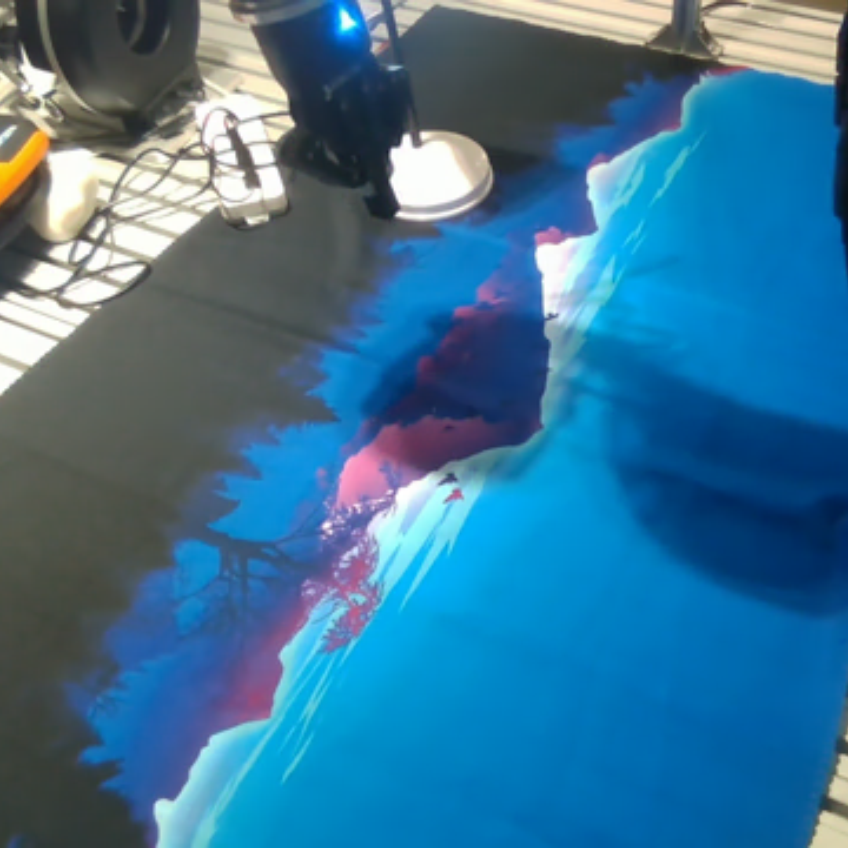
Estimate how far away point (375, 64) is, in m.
0.784
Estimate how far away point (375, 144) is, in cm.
80.2
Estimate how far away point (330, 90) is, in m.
0.755
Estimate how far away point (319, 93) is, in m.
0.747
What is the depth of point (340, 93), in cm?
76.2
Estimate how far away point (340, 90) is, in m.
0.762
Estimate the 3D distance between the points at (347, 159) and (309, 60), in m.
0.098
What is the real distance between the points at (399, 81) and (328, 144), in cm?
7.2
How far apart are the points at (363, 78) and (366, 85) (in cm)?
0.5
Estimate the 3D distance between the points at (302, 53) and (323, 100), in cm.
4.2
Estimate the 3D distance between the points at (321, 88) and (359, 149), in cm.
5.2
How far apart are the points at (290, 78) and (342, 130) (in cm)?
5.4
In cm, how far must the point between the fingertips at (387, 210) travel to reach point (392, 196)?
1.4
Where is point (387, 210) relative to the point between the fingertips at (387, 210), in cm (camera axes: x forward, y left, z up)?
-1.5, -0.2, -0.3
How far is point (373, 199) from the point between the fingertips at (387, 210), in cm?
2.6
